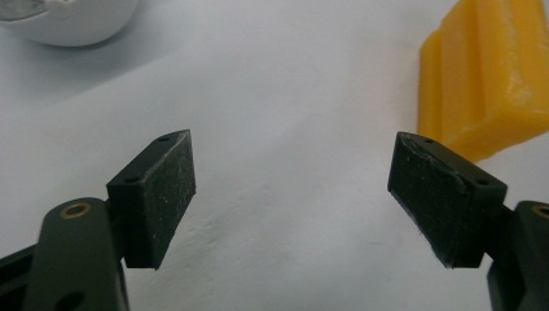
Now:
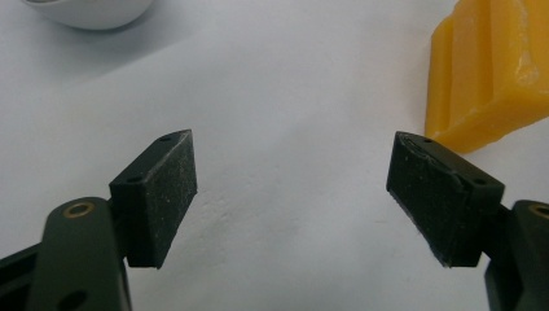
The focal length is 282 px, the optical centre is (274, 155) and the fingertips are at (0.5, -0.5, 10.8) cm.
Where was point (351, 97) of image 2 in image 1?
[341, 111]
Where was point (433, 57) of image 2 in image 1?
[422, 72]
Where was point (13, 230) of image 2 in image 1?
out of view
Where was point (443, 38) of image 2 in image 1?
[431, 52]
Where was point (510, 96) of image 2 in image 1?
[503, 115]
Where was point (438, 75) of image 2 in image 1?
[428, 90]
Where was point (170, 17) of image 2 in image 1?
[151, 32]
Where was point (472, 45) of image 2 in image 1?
[461, 61]
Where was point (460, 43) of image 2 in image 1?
[449, 59]
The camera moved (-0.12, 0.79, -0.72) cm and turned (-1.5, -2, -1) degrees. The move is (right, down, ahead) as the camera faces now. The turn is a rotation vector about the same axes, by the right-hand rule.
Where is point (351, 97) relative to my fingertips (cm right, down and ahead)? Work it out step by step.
In image 1: (341, 111)
Lens distortion: small
Corrected for the turn = (341, 111) rotated by (1.5, 2, 1) degrees = (353, 104)
Disparity in y = 104 - 97 = 7 px, too small to triangulate
Estimated depth ≈ 19.2 cm
Right of the camera = (x - centre x) · depth / focal length = (351 - 274) · 19.2 / 282 = 5.2 cm
Down from the camera = (y - centre y) · depth / focal length = (97 - 155) · 19.2 / 282 = -3.9 cm
Offset = (right, down, depth) - fingertips = (5.2, -3.9, 19.2) - (0.5, -0.5, 10.8) = (4.7, -3.4, 8.4) cm
If I closed now, would that point be between the fingertips? no
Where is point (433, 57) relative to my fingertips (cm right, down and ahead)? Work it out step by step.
In image 1: (422, 72)
Lens distortion: small
Corrected for the turn = (422, 72) rotated by (1.5, 2, 1) degrees = (438, 65)
Disparity in y = 65 - 57 = 8 px, too small to triangulate
Estimated depth ≈ 21.1 cm
Right of the camera = (x - centre x) · depth / focal length = (433 - 274) · 21.1 / 282 = 11.9 cm
Down from the camera = (y - centre y) · depth / focal length = (57 - 155) · 21.1 / 282 = -7.3 cm
Offset = (right, down, depth) - fingertips = (11.9, -7.3, 21.1) - (0.5, -0.5, 10.8) = (11.4, -6.8, 10.3) cm
If I closed now, would that point be between the fingertips? no
